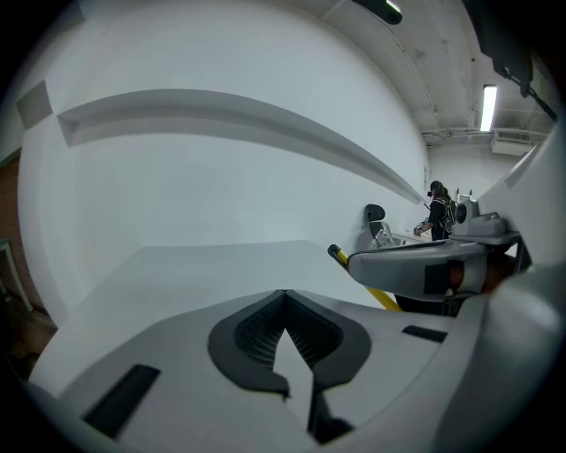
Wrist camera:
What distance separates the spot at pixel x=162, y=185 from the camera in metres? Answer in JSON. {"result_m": 0.49}
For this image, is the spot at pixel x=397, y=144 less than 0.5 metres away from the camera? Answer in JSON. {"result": false}
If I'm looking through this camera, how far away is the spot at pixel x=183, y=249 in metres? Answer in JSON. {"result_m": 0.54}
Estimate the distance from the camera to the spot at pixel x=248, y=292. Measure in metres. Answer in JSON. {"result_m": 0.35}
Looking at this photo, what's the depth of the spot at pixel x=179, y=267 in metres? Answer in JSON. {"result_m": 0.40}
